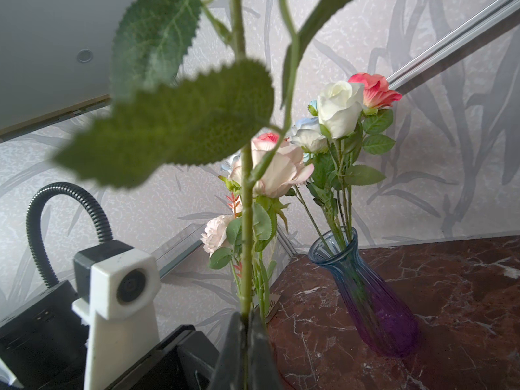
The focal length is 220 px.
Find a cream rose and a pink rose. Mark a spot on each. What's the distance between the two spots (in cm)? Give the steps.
Cream rose: pixel (340, 98), depth ~ 23.1 cm
Pink rose: pixel (379, 96), depth ~ 36.3 cm
Offset in the image plane ~ 13.6 cm
Depth offset = 36.3 - 23.1 = 13.2 cm
Total distance = sqrt(offset in the image plane**2 + depth offset**2) = sqrt(13.6**2 + 13.2**2) = 19.0 cm
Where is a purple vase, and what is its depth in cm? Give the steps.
Pixel: (382, 316)
Edges: (347, 307), (384, 281)
Apparent size = sqrt((384 - 347)**2 + (307 - 281)**2) = 45 px
True size ~ 8.4 cm
Distance = focal length * true size / apparent size = 220 * 8.4 / 45 = 41.1 cm
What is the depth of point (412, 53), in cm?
44.8
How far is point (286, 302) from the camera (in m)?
0.758
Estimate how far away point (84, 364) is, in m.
0.175
